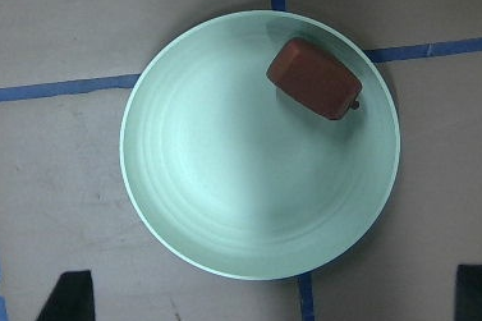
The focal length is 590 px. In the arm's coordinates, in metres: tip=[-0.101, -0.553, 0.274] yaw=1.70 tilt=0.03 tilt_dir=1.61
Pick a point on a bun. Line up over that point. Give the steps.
Bun: pixel (313, 79)
Spot straight below the gripper: (234, 107)
Offset right in the picture ≈ 0.051 m
Offset up in the picture ≈ 0.025 m
Picture right, in the arm's axes = (cos(yaw), sin(yaw)) = (cos(1.70), sin(1.70)) = (-0.129, 0.992)
Picture up, in the arm's axes = (-sin(yaw), cos(yaw)) = (-0.992, -0.129)
Move = offset right × picture right + offset up × picture up = 0.051 × (-0.129, 0.992) + 0.025 × (-0.992, -0.129) = (-0.031, 0.047) m
New position = tip + move = (-0.101, -0.553) + (-0.031, 0.047) = (-0.132, -0.506) m
Length of the move = √((-0.031)² + 0.047²) = 0.056 m
Already lined up (within 0.02 m)? 0.056 ≥ 0.02, so no
